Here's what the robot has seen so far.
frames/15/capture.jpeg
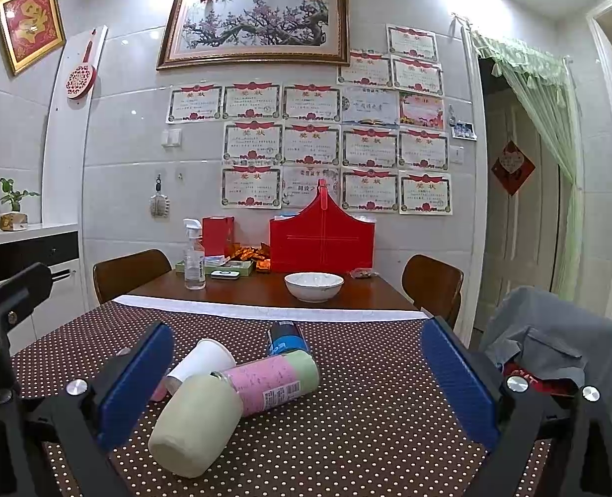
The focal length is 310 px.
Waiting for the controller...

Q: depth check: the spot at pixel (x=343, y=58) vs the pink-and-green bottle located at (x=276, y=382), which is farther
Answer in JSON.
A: {"result": "spot at pixel (x=343, y=58)"}
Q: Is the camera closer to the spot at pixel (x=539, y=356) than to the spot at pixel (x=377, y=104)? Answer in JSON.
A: {"result": true}
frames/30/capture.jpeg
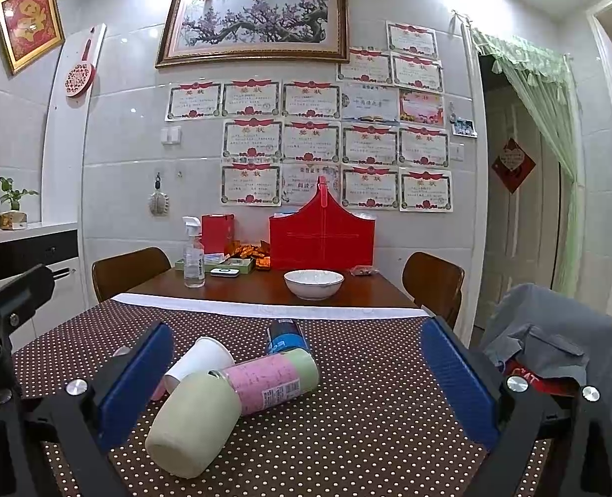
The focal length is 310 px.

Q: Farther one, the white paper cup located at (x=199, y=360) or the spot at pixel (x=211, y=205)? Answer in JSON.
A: {"result": "spot at pixel (x=211, y=205)"}
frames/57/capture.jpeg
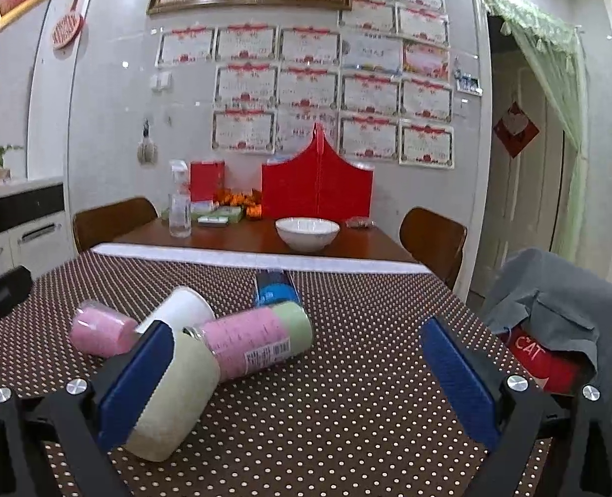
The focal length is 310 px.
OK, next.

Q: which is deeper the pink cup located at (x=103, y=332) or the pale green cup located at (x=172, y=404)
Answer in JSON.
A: {"result": "pink cup"}
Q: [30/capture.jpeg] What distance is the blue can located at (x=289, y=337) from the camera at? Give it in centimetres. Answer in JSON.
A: {"result_cm": 45.2}
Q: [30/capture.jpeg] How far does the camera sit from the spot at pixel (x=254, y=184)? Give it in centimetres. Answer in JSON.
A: {"result_cm": 136.0}
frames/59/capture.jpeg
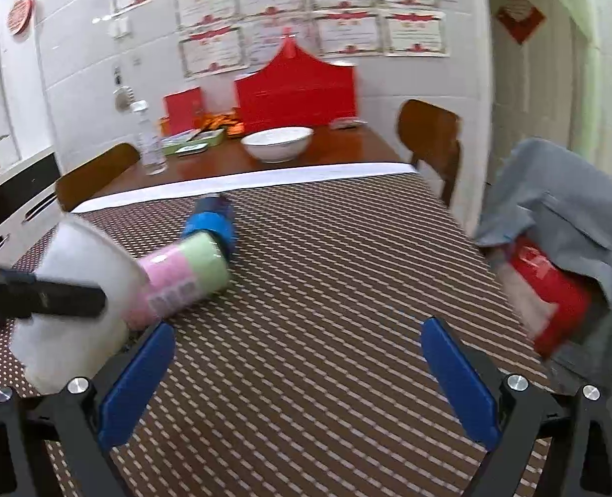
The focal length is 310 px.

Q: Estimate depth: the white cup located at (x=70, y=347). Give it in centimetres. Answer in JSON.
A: {"result_cm": 10.9}
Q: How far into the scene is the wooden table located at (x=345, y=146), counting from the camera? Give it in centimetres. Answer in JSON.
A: {"result_cm": 75.8}
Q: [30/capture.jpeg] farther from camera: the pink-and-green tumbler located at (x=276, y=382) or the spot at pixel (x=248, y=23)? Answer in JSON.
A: {"result": "spot at pixel (x=248, y=23)"}
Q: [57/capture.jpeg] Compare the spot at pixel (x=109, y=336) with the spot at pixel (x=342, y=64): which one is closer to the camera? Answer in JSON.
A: {"result": "spot at pixel (x=109, y=336)"}
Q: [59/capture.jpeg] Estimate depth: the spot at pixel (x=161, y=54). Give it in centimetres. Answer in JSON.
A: {"result_cm": 99.2}
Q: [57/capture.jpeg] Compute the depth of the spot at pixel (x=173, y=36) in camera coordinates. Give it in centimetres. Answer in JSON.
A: {"result_cm": 107.6}
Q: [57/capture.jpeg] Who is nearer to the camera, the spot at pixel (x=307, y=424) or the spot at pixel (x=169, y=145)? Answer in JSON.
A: {"result": "spot at pixel (x=307, y=424)"}
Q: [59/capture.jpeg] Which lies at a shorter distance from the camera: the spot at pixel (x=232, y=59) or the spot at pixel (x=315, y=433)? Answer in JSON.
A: {"result": "spot at pixel (x=315, y=433)"}
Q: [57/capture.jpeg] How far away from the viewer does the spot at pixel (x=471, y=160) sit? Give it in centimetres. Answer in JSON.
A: {"result_cm": 129.9}
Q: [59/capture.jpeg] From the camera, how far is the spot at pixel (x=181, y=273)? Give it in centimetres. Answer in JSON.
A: {"result_cm": 28.2}
